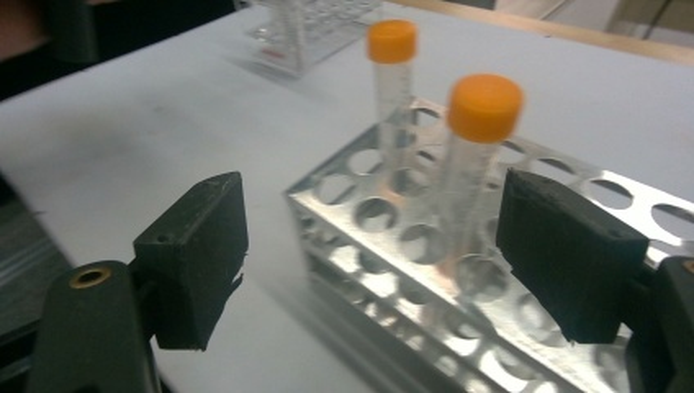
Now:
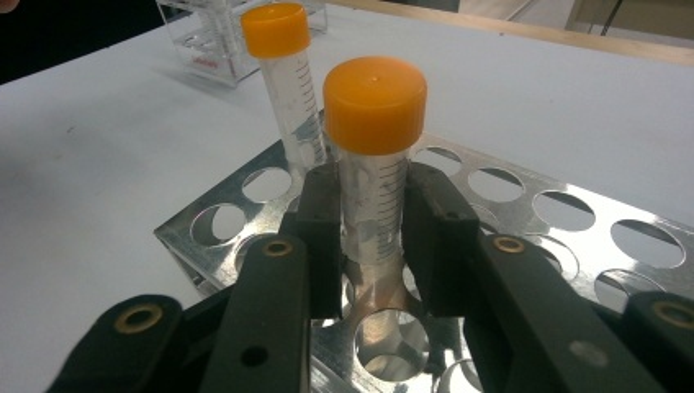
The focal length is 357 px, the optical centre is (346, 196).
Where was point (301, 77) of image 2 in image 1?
[405, 80]
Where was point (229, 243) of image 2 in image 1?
[345, 204]
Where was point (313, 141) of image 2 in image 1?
[403, 129]
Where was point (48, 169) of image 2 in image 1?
[144, 142]
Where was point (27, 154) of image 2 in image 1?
[124, 129]
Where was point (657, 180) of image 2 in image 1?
[690, 181]
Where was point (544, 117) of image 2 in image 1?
[586, 118]
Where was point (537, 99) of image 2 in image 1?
[580, 101]
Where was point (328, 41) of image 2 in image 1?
hidden
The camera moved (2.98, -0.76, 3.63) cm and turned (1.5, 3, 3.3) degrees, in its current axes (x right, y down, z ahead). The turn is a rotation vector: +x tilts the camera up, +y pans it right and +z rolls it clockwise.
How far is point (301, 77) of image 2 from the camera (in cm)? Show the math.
Same point in image 1: (405, 80)
Lens distortion: small
Without the rotation = (405, 80) rotated by (-1.5, -3, -3.3) degrees = (379, 88)
Shift in x = 379 − 301 = 78 px
Pixels from centre = 379 − 346 = 33 px
Depth = (focal length × move right − pixels from centre × move ahead) ÷ shift = (357 × 2.98 − 33 × 3.63) ÷ 78 = (1063.86 − 119.79) ÷ 78 = 944.07 ÷ 78 = 12.1 cm
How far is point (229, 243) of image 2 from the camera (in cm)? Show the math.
Same point in image 1: (345, 204)
Lens distortion: small
Without the rotation = (345, 204) rotated by (-1.5, -3, -3.3) degrees = (327, 214)
Shift in x = 327 − 229 = 98 px
Pixels from centre = 327 − 346 = -19 px
Depth = (focal length × move right − pixels from centre × move ahead) ÷ shift = (357 × 2.98 − (-19) × 3.63) ÷ 98 = (1063.86 − (-68.97)) ÷ 98 = 1132.83 ÷ 98 = 11.6 cm
